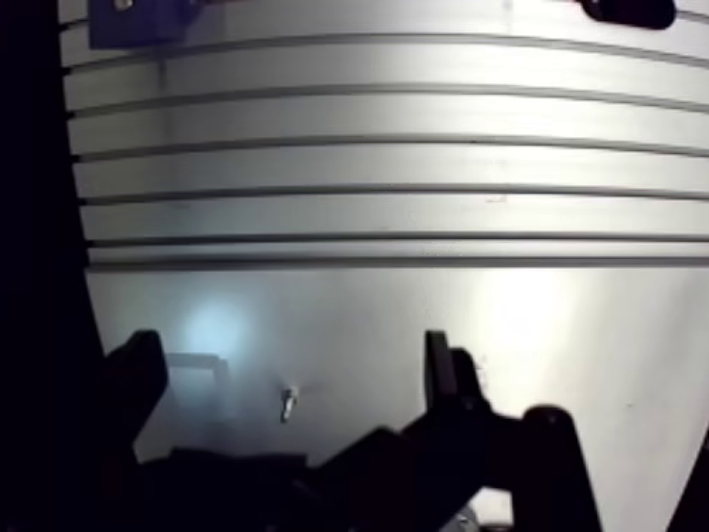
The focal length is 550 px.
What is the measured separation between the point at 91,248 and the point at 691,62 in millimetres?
700

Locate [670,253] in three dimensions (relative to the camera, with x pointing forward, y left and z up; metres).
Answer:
(0.540, -0.356, 0.016)

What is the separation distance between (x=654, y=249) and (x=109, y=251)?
0.62 meters

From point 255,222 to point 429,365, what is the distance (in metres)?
0.43

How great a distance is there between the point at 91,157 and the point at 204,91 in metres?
0.16

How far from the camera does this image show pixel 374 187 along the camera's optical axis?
0.54 meters

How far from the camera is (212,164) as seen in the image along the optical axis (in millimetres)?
537

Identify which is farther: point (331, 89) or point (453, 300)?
point (453, 300)

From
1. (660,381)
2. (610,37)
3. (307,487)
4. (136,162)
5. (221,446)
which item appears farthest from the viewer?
(221,446)

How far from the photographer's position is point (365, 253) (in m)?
0.56

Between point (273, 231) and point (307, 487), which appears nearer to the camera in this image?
point (307, 487)

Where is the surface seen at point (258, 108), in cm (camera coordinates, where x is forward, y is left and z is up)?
(51.4, 9.6, 15.5)

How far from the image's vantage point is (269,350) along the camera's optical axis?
0.60 metres

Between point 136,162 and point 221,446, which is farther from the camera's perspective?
point 221,446

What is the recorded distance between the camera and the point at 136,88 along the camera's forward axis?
51.1 cm

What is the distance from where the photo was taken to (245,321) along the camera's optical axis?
1.933 ft

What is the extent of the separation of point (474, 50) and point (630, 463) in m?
0.56

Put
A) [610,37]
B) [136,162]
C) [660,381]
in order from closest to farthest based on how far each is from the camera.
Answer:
[610,37]
[136,162]
[660,381]

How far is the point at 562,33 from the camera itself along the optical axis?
466 mm

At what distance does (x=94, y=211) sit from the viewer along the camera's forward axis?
1.846 feet

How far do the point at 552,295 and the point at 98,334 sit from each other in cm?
53.9

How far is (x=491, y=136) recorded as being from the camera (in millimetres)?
515

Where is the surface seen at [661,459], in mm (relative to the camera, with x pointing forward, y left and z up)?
(630, -424, -268)
